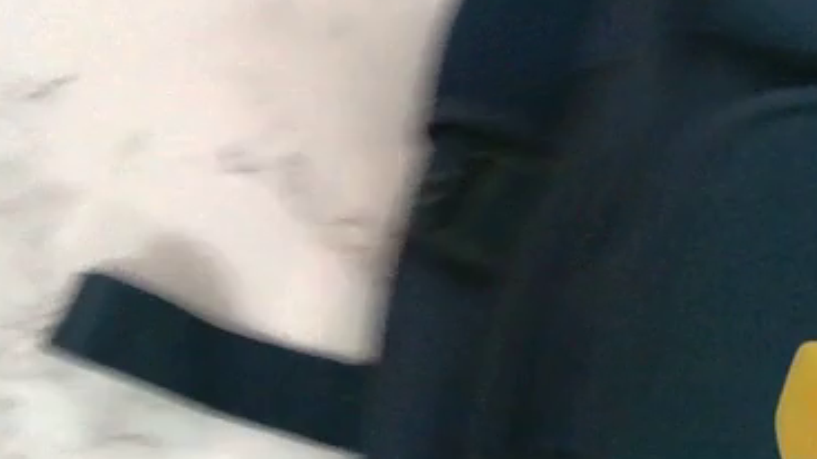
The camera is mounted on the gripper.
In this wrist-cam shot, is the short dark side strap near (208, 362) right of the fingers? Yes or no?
no
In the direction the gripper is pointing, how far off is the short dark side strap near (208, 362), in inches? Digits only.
4.6
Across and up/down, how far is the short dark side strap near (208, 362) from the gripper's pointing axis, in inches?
left by 1.9 / down by 4.5
